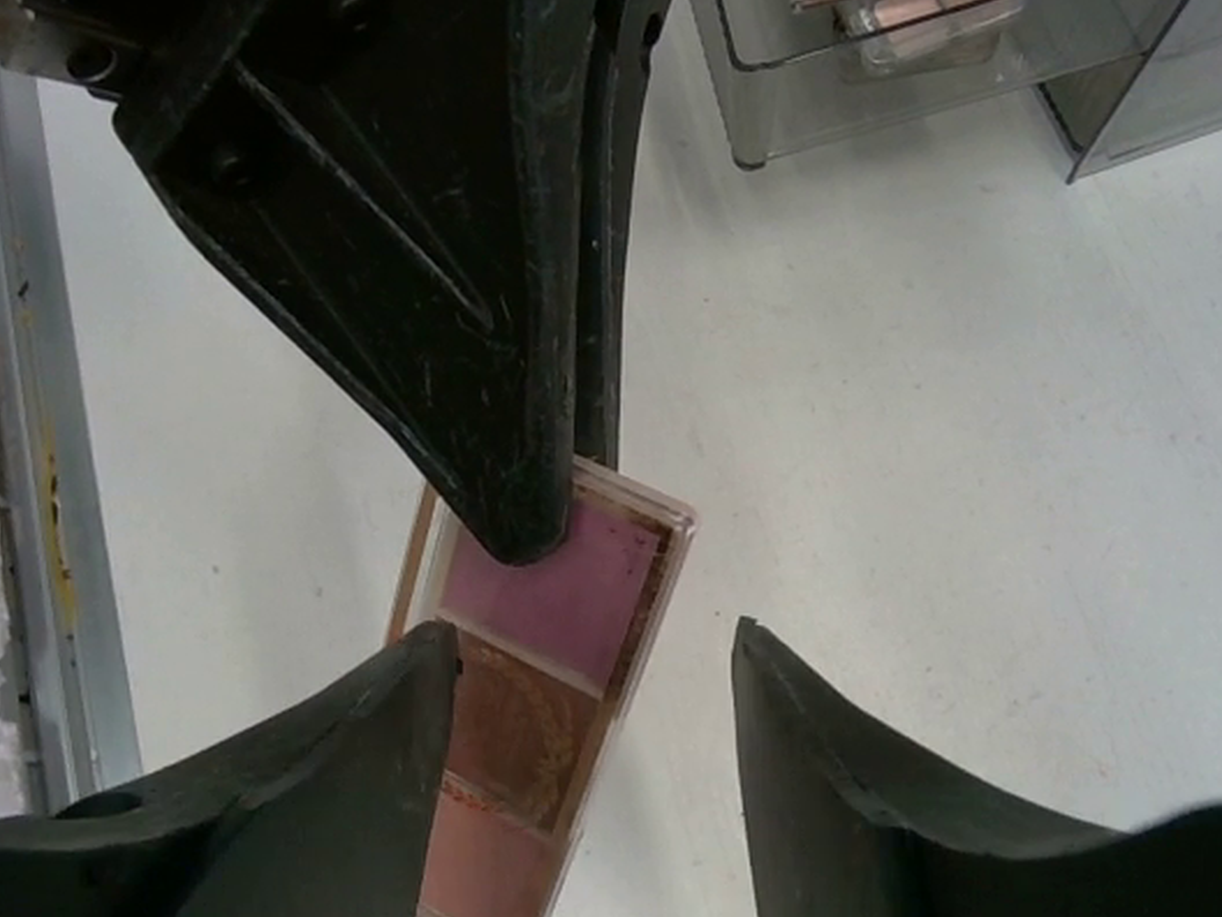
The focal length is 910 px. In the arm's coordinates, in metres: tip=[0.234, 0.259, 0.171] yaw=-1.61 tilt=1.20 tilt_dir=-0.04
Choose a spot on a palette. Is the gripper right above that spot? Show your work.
Palette: at (549, 707)
Spot straight below the gripper: (592, 649)
Offset right in the picture ~ -0.008 m
Offset up in the picture ~ -0.008 m
Picture right, in the arm's axes = (cos(yaw), sin(yaw)) = (cos(-1.61), sin(-1.61)) = (-0.039, -0.999)
Picture up, in the arm's axes = (-sin(yaw), cos(yaw)) = (0.999, -0.039)
Move = offset right * picture right + offset up * picture up = -0.008 * (-0.039, -0.999) + (-0.008) * (0.999, -0.039) = (-0.008, 0.008) m
Target = tip + move = (0.234, 0.259) + (-0.008, 0.008) = (0.226, 0.267) m
Length of the move = sqrt((-0.008)**2 + 0.008**2) = 0.011 m
Lined up (within 0.02 m)? 0.011 < 0.02, so yes
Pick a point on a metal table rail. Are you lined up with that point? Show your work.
Metal table rail: at (31, 417)
Spot straight below the gripper: (592, 649)
Offset right in the picture ~ -0.220 m
Offset up in the picture ~ 0.117 m
Picture right, in the arm's axes = (cos(yaw), sin(yaw)) = (cos(-1.61), sin(-1.61)) = (-0.039, -0.999)
Picture up, in the arm's axes = (-sin(yaw), cos(yaw)) = (0.999, -0.039)
Move = offset right * picture right + offset up * picture up = -0.220 * (-0.039, -0.999) + 0.117 * (0.999, -0.039) = (0.125, 0.215) m
Target = tip + move = (0.234, 0.259) + (0.125, 0.215) = (0.359, 0.474) m
Length of the move = sqrt(0.125**2 + 0.215**2) = 0.249 m
Lined up (within 0.02 m)? 0.249 >= 0.02, so no
